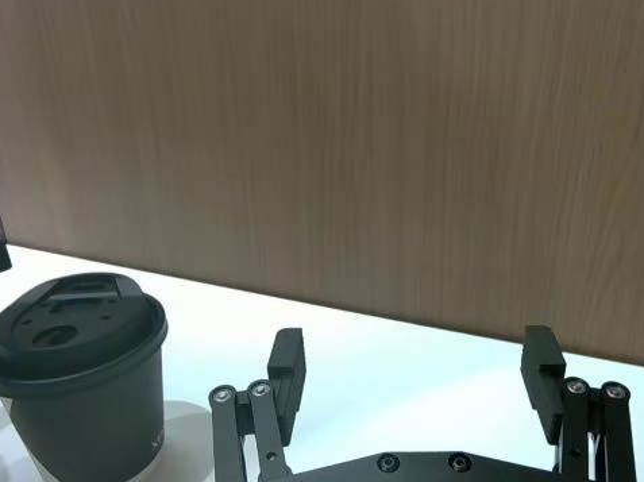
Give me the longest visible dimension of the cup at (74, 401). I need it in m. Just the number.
0.120
